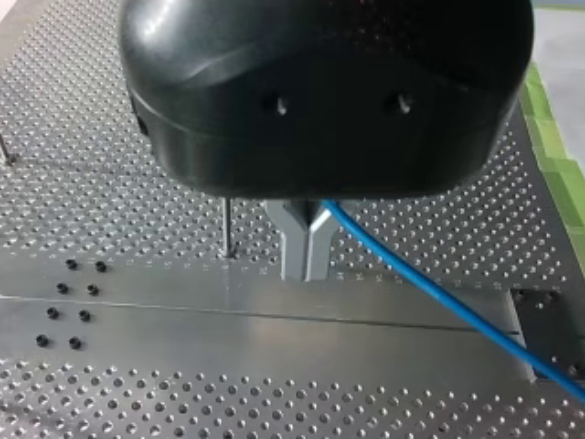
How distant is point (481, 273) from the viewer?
1.947 ft

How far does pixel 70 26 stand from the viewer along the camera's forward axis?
88.7 centimetres

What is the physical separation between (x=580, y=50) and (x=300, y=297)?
71.9 centimetres

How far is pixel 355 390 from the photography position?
48.9 cm

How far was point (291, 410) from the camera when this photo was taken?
472 millimetres

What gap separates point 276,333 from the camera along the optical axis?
0.523 metres

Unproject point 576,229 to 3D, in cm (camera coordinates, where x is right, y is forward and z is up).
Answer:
(32.6, 66.0, -1.2)

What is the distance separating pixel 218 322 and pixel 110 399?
0.389ft

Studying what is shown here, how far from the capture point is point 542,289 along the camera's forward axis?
587mm

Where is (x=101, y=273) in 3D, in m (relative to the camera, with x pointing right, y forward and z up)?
(-0.195, 0.556, -0.055)

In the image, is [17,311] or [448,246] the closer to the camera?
[17,311]

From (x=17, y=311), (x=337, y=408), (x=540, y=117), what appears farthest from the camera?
(x=540, y=117)

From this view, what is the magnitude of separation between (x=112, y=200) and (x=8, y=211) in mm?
113

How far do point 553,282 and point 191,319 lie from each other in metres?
0.376

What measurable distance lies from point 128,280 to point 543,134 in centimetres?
58.8

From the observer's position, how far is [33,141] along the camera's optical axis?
68.9 cm

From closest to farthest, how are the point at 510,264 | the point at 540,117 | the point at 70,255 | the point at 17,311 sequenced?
1. the point at 17,311
2. the point at 70,255
3. the point at 510,264
4. the point at 540,117

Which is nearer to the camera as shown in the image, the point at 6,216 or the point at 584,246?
the point at 6,216

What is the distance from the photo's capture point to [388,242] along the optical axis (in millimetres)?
612

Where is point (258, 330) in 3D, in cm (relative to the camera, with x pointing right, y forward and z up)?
(-3.2, 52.5, -10.6)

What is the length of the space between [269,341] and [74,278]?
0.208 metres

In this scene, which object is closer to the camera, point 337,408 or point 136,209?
point 337,408

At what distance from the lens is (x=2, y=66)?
0.798 metres
